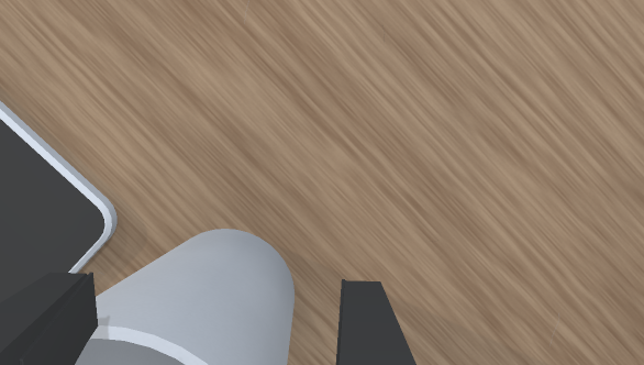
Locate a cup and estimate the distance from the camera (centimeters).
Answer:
[197, 322], 16.9 centimeters

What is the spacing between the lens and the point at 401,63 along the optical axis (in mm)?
249

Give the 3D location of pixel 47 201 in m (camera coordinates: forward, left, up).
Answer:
(0.264, 0.098, -0.007)

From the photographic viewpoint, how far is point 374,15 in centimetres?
24.6

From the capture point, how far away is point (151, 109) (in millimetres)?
261

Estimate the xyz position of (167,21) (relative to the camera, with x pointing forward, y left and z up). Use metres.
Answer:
(0.254, 0.054, 0.056)

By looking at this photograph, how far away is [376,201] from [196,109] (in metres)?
0.073

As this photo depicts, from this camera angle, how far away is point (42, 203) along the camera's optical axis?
26.4 cm

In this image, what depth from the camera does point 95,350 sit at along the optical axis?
220 millimetres

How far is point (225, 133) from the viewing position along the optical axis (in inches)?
10.24

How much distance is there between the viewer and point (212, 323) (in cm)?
17.4

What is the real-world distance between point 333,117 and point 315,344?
8.7cm

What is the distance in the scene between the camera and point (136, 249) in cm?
27.3

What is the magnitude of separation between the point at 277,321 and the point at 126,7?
0.123m
